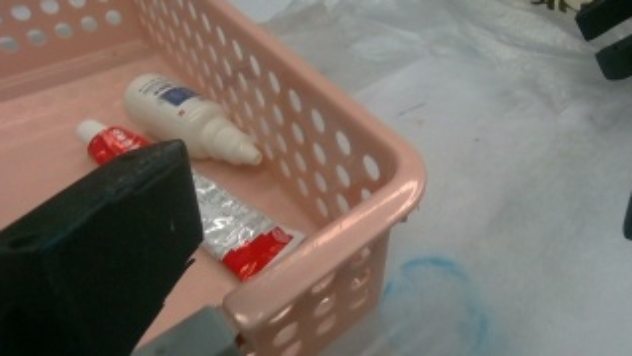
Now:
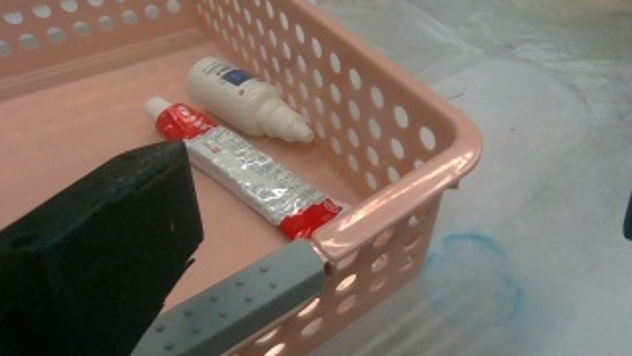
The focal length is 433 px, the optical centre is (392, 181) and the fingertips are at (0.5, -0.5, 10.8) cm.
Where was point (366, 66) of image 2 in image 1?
[305, 88]
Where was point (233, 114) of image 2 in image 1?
[174, 136]
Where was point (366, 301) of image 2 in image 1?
[315, 344]
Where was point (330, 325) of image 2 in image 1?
out of view
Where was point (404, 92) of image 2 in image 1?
[344, 117]
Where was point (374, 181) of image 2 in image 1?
[325, 209]
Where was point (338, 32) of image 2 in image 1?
[274, 50]
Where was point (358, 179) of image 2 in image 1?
[310, 205]
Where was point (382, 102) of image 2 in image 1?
[324, 126]
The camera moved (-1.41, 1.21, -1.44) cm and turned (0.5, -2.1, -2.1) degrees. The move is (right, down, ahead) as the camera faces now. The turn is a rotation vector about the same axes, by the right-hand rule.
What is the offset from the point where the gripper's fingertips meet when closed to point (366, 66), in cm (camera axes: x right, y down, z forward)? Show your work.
Match in image 1: (305, 88)
Lens distortion: small
With the camera's turn undone = (305, 88) rotated by (-0.5, 2.1, 2.1) degrees = (325, 90)
Disparity in x = 325 − 366 = -41 px
Pixels from centre = 325 − 392 = -67 px
Depth = (focal length × move right − pixels from centre × move ahead) ÷ disparity = (433 × (-1.41) − (-67) × (-1.44)) ÷ (-41) = (-610.53 − 96.48) ÷ (-41) = -707.01 ÷ (-41) = 17.2 cm
Right of the camera = (x − centre x) × depth ÷ focal length = (366 − 392) × 17.2 ÷ 433 = -1.0 cm
Down from the camera = (y − centre y) × depth ÷ focal length = (66 − 181) × 17.2 ÷ 433 = -4.6 cm
From the fingertips = (right, down, depth) − fingertips = (-1.0, -4.6, 17.2) − (0.5, -0.5, 10.8) = (-1.5, -4.1, 6.4) cm
Is that point where the fingertips would close? no
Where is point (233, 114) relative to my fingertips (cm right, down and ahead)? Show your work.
Match in image 1: (174, 136)
Lens distortion: small
With the camera's turn undone = (174, 136) rotated by (-0.5, 2.1, 2.1) degrees = (195, 133)
Disparity in x = 195 − 233 = -38 px
Pixels from centre = 195 − 392 = -197 px
Depth = (focal length × move right − pixels from centre × move ahead) ÷ disparity = (433 × (-1.41) − (-197) × (-1.44)) ÷ (-38) = (-610.53 − 283.68) ÷ (-38) = -894.21 ÷ (-38) = 23.5 cm
Right of the camera = (x − centre x) × depth ÷ focal length = (233 − 392) × 23.5 ÷ 433 = -8.6 cm
Down from the camera = (y − centre y) × depth ÷ focal length = (114 − 181) × 23.5 ÷ 433 = -3.6 cm
From the fingertips = (right, down, depth) − fingertips = (-8.6, -3.6, 23.5) − (0.5, -0.5, 10.8) = (-9.1, -3.1, 12.7) cm
Is that point where the fingertips would close? no
